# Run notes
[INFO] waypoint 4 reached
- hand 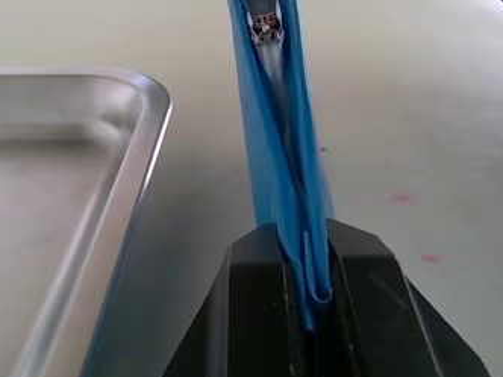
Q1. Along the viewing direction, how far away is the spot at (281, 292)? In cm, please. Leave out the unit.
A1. 7.1

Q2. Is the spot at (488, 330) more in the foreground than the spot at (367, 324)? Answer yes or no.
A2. No.

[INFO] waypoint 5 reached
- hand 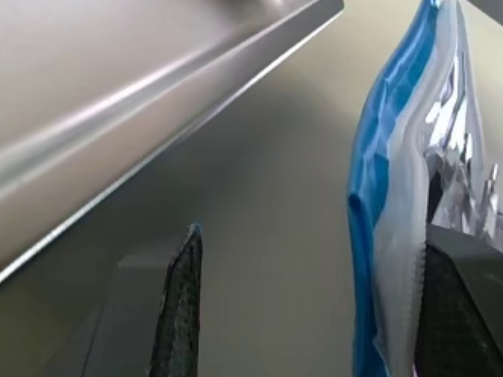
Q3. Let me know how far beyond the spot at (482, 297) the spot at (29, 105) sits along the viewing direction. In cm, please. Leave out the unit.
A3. 7.7

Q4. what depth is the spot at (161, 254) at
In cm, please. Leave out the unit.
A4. 8.4

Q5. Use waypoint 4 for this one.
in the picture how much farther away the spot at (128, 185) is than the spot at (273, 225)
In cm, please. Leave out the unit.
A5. 10.9

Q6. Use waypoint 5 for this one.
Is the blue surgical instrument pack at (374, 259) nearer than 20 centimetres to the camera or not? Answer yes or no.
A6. Yes.

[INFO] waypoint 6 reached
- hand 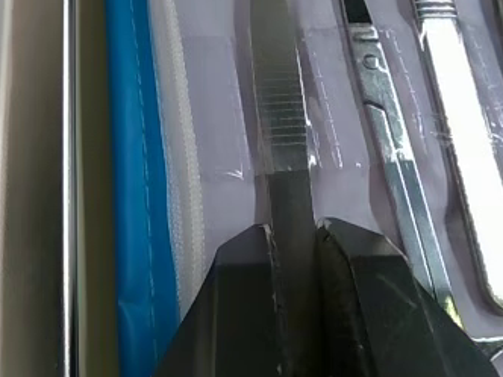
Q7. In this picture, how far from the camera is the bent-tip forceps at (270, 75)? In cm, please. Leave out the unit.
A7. 11.8

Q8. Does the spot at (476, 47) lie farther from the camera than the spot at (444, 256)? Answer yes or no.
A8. Yes.

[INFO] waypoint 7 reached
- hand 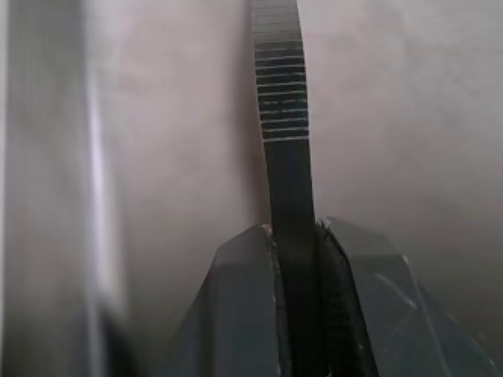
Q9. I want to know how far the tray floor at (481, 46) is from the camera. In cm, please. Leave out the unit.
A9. 13.8

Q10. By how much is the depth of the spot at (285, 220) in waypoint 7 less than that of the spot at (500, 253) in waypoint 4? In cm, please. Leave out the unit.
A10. 11.7

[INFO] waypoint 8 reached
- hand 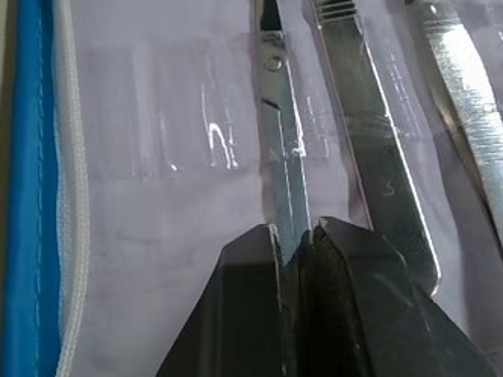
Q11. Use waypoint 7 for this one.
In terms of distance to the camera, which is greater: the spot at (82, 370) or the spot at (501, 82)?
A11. spot at (501, 82)

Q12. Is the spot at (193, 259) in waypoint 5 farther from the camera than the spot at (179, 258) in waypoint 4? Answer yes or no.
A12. No.

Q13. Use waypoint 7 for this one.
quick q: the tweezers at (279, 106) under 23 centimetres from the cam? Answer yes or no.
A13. Yes.

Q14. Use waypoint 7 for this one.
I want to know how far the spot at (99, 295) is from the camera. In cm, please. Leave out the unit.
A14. 9.7

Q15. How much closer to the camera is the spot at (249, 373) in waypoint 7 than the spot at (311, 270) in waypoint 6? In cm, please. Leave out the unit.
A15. 3.0

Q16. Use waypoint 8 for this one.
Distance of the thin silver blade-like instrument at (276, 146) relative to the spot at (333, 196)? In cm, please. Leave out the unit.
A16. 1.6

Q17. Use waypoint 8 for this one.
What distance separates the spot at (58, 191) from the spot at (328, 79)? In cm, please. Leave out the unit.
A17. 6.0

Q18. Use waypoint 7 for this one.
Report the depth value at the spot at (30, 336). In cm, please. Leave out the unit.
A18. 7.9

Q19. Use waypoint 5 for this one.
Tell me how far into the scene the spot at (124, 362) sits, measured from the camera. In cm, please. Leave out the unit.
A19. 6.5

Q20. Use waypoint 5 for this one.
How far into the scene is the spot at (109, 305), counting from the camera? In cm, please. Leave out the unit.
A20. 7.3

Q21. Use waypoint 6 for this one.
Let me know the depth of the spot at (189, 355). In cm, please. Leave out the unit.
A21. 6.7

